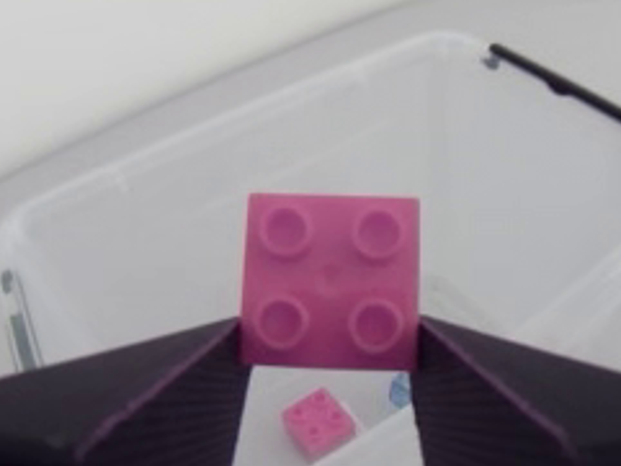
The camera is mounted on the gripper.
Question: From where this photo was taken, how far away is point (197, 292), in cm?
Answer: roughly 32.3 centimeters

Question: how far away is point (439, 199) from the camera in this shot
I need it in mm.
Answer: roughly 385 millimeters

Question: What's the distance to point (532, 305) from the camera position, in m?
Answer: roughly 0.365 meters

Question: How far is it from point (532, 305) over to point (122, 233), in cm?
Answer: roughly 25.8 centimeters

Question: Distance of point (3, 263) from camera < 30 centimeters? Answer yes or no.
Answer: yes

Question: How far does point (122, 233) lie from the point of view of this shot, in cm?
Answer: roughly 27.9 centimeters

